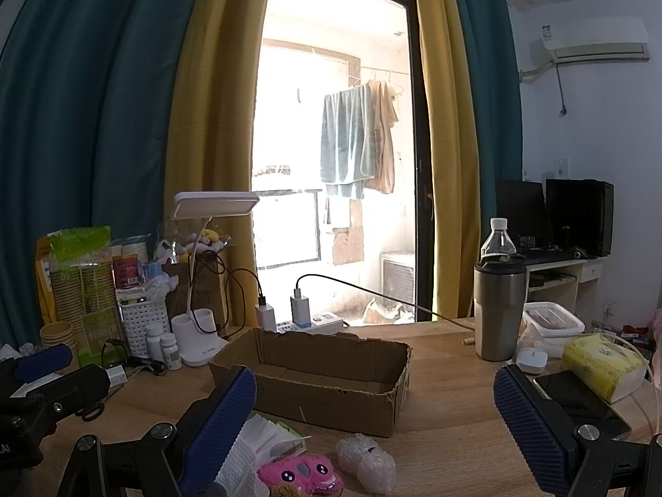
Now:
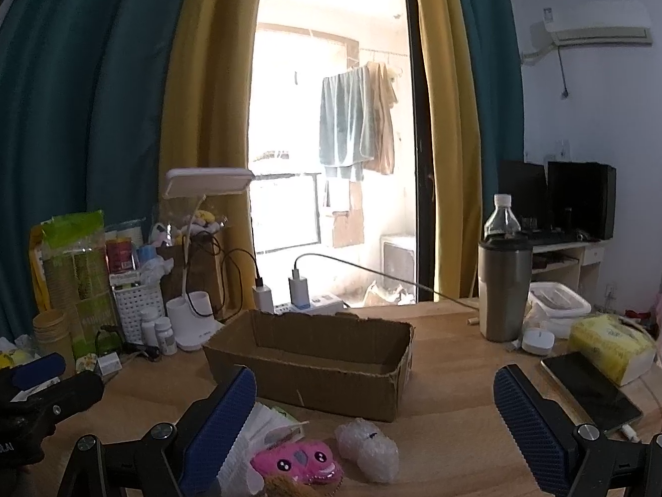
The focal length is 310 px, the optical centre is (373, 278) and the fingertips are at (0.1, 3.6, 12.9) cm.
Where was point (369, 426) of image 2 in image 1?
[368, 441]
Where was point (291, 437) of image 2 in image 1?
[294, 451]
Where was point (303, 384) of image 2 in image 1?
[305, 401]
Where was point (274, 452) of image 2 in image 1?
[278, 464]
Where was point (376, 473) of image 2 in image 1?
[374, 485]
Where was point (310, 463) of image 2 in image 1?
[312, 475]
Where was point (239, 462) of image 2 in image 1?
[246, 473]
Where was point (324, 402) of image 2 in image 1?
[325, 419]
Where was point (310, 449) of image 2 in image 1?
[312, 461]
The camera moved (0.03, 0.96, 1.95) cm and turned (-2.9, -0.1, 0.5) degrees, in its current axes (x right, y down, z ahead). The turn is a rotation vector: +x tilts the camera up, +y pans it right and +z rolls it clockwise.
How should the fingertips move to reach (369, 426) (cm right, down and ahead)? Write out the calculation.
Match in image 1: (368, 441)
Lens distortion: too large to triangulate
Estimated depth ≈ 26.4 cm
Right of the camera ≈ -0.4 cm
Down from the camera ≈ 13.6 cm
From the fingertips = (right, down, depth) - fingertips = (-0.4, 13.6, 26.4) - (0.1, 3.6, 12.9) = (-0.5, 10.0, 13.5) cm
Between the fingers? no
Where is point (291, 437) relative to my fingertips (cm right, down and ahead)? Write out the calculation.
Match in image 1: (294, 451)
Lens distortion: too large to triangulate
Estimated depth ≈ 27.4 cm
Right of the camera ≈ -8.3 cm
Down from the camera ≈ 15.9 cm
From the fingertips = (right, down, depth) - fingertips = (-8.3, 15.9, 27.4) - (0.1, 3.6, 12.9) = (-8.4, 12.3, 14.5) cm
Between the fingers? no
